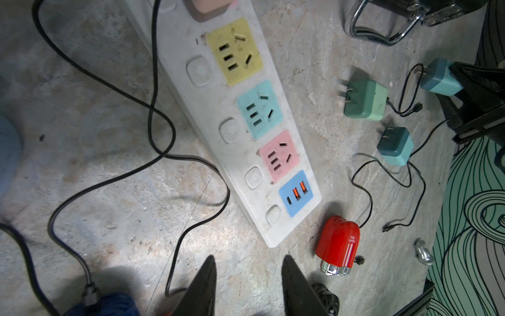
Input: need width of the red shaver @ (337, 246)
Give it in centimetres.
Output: It's about 4.8 cm across.
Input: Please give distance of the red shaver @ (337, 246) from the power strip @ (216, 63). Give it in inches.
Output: Estimated: 9.2 in.
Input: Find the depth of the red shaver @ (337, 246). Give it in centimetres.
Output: 22.1 cm from the camera.
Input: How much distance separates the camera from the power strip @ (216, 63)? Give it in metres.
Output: 0.122 m from the camera.
